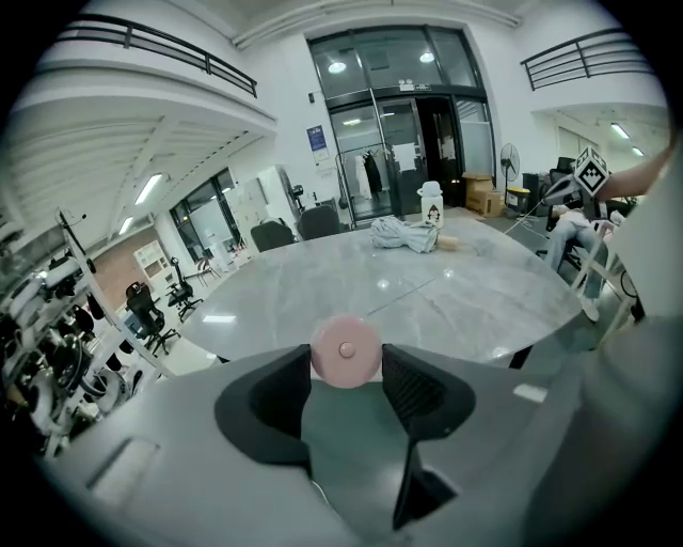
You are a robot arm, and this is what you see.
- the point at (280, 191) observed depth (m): 2.721
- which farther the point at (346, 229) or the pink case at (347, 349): point at (346, 229)
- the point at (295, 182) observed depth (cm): 289.4
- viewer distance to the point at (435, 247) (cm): 45.8
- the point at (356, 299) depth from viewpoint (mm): 358
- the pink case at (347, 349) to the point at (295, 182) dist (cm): 345.4
